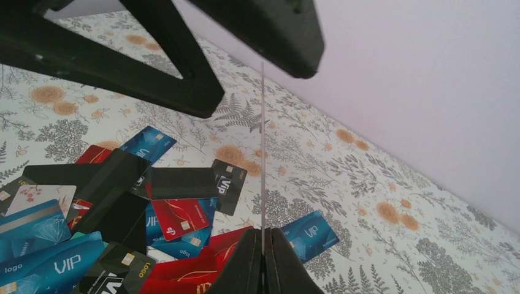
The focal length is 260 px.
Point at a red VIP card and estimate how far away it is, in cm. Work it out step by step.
Location: (181, 215)
Opposite edges: (158, 221), (200, 206)
Span in pixels = √((200 - 158)² + (221 - 206)²) = 45 px
Real span ≈ 5.3 cm
Distance = focal length × real span / span in pixels = 260 × 5.3 / 45 = 30.6 cm
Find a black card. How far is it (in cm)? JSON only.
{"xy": [118, 274], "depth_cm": 26.2}
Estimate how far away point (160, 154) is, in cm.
38.1
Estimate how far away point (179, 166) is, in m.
0.38
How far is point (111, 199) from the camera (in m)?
0.31
